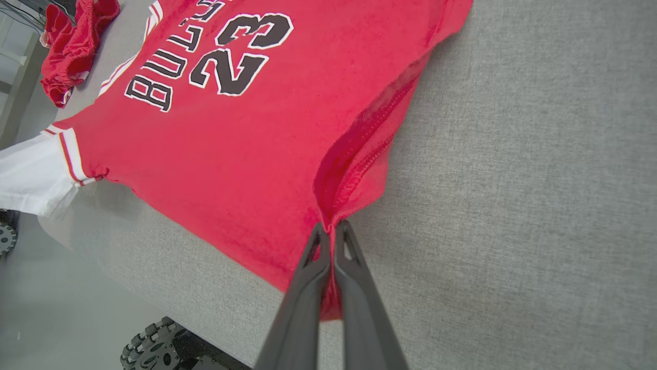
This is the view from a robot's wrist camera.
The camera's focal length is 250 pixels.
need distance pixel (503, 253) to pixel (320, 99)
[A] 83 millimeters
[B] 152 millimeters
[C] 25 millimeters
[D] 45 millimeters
[B] 152 millimeters
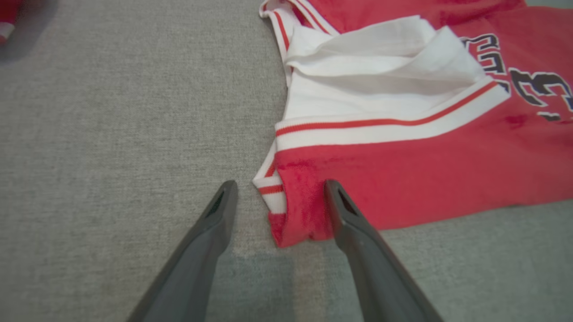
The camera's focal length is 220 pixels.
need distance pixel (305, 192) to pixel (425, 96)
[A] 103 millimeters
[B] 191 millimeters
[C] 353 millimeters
[A] 103 millimeters
